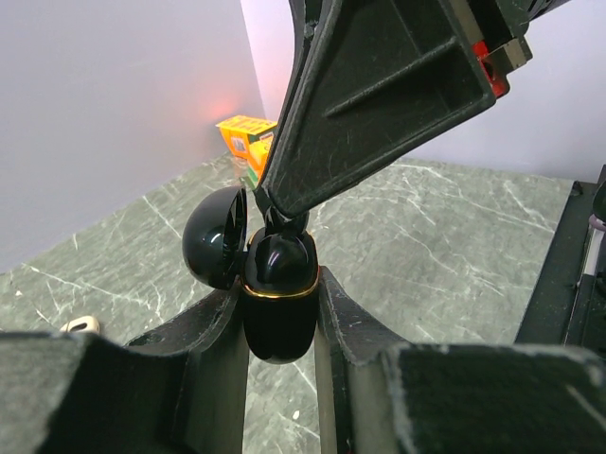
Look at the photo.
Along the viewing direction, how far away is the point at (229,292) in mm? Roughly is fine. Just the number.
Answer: 109
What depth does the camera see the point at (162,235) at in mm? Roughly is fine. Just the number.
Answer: 625
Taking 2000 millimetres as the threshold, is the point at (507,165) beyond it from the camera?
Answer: No.
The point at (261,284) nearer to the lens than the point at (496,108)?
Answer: Yes.
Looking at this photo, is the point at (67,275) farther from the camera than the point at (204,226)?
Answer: Yes.
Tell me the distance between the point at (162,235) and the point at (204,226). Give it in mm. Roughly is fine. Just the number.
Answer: 567
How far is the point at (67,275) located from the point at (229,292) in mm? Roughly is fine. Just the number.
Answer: 580
